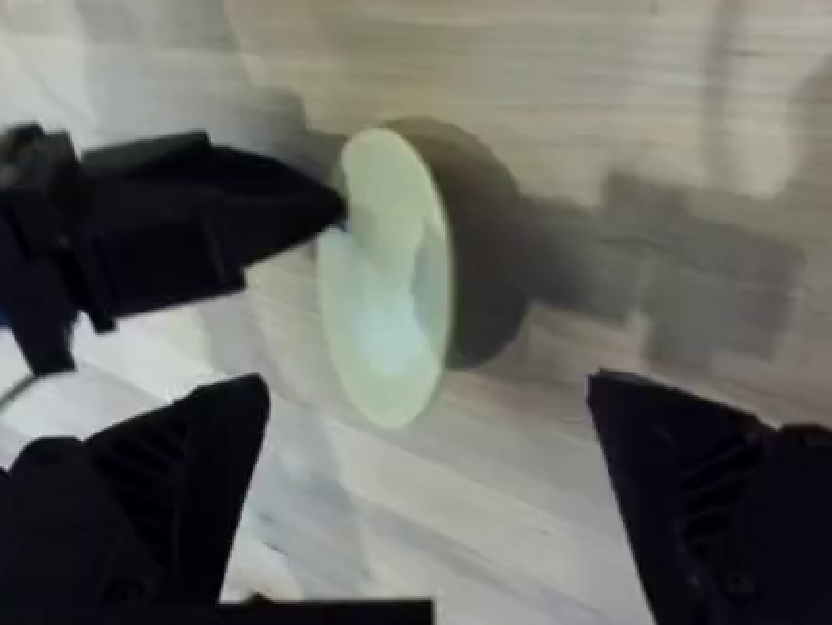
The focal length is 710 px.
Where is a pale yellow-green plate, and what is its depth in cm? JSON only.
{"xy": [386, 260], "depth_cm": 28.8}
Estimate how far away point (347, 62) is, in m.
0.278
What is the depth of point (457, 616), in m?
0.393
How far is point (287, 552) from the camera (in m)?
0.481
